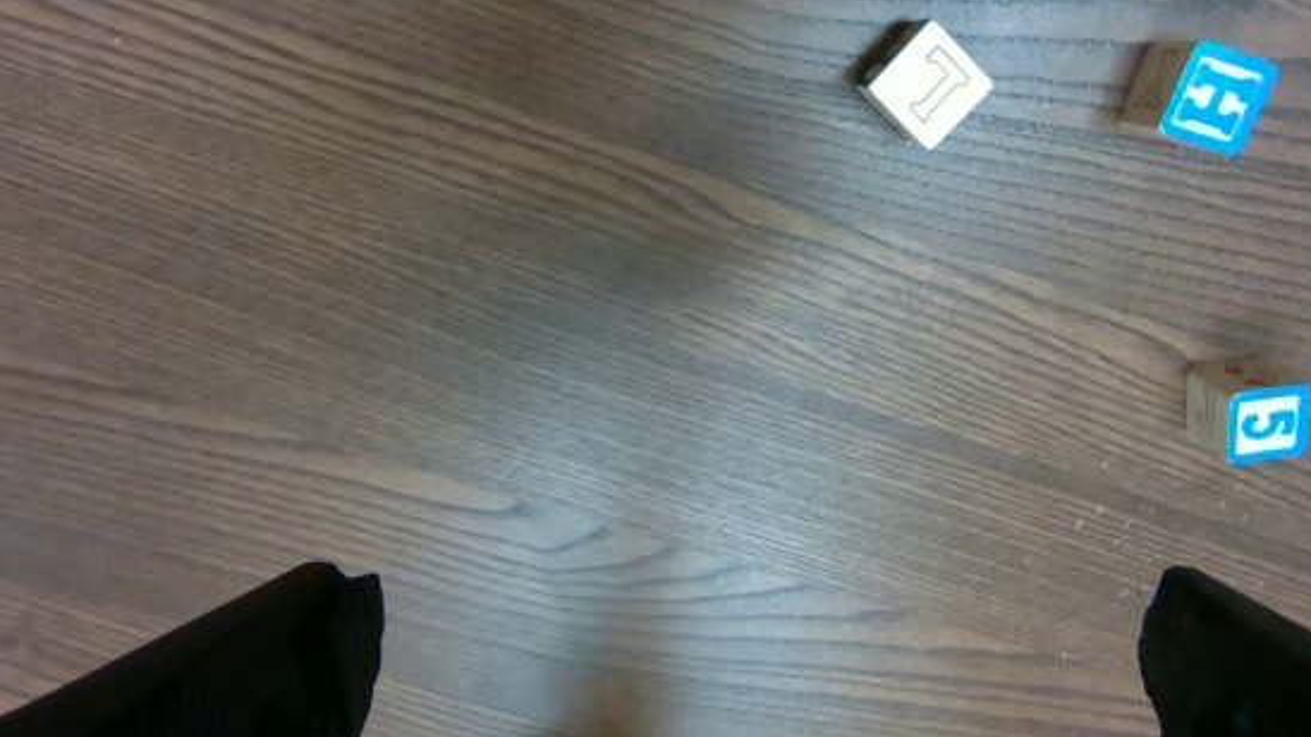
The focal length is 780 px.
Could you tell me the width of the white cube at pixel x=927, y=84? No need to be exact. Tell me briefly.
The white cube at pixel x=927, y=84: about 3 centimeters.
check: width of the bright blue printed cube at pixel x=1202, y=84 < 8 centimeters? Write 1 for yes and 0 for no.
1
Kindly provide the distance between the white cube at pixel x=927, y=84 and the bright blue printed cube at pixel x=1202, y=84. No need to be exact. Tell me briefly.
Close to 9 centimeters.
